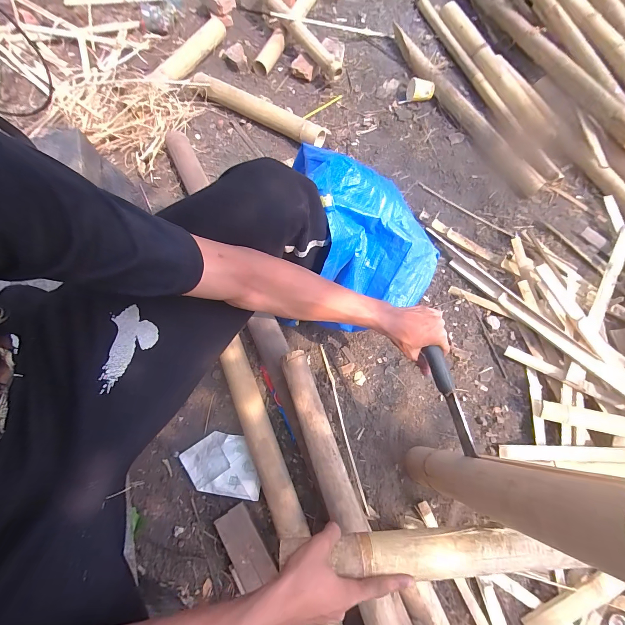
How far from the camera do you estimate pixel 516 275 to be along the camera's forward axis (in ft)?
2.71

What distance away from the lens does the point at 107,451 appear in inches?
13.81

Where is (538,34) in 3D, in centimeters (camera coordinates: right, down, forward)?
(79.5, -97.9, 105.3)

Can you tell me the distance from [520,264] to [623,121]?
0.52 metres

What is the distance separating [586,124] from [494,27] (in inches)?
22.98

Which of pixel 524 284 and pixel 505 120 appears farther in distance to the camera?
pixel 505 120

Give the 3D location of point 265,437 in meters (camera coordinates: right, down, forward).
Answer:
(-0.104, 0.276, 0.659)

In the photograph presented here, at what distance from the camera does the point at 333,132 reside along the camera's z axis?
3.305 feet

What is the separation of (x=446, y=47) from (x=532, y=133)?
1.656 feet

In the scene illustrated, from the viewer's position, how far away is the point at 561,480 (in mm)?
314

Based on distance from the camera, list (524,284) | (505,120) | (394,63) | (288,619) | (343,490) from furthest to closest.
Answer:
(394,63) → (505,120) → (524,284) → (343,490) → (288,619)

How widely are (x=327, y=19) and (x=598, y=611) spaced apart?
1.97 m

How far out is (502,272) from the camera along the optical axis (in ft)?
2.74

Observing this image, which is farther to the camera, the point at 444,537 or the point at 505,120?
the point at 505,120

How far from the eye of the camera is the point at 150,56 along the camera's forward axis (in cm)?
111.5

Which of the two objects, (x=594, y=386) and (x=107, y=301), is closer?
(x=107, y=301)

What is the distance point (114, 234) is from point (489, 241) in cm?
94.6

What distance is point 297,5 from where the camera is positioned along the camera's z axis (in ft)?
3.82

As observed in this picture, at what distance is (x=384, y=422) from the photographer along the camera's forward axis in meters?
0.74

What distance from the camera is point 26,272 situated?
207 mm

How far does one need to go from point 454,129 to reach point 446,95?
0.12 meters

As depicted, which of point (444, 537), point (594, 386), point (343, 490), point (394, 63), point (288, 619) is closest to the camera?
point (288, 619)

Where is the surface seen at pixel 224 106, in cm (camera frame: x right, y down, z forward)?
(-30.7, -71.8, 104.2)
